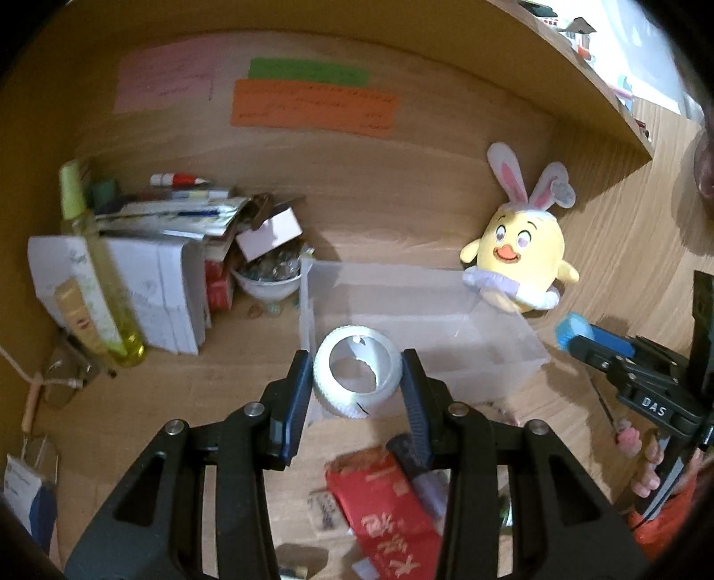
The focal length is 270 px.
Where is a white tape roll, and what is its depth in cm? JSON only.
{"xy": [370, 347], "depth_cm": 12.3}
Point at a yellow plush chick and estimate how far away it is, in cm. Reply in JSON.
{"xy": [519, 250], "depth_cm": 35.3}
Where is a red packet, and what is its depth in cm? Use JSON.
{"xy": [370, 516], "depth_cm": 14.3}
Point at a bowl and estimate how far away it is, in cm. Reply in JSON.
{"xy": [268, 292], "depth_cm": 31.1}
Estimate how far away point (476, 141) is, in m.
0.355
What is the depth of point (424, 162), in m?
0.363
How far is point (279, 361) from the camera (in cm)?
27.8
